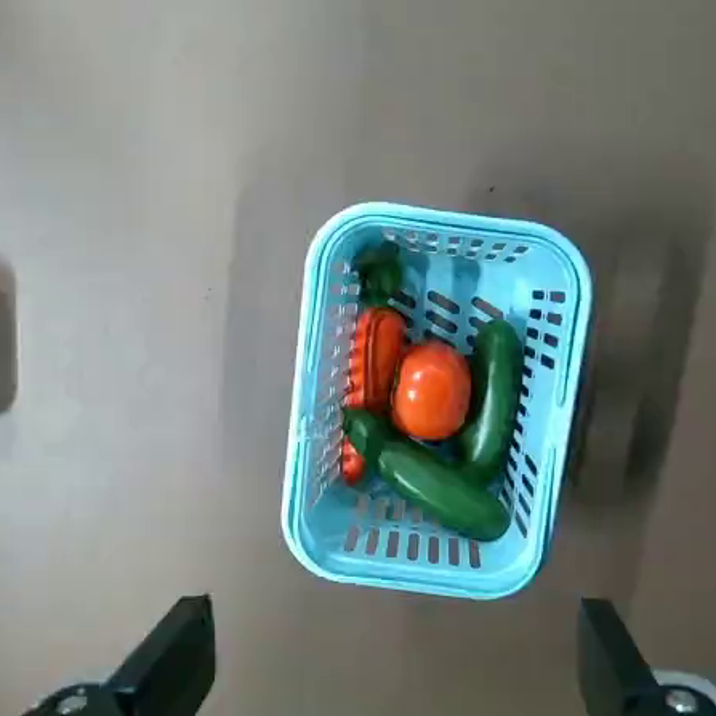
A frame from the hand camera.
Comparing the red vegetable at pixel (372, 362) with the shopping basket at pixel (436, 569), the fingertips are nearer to the shopping basket.
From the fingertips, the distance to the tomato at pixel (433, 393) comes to thirty-six centimetres.
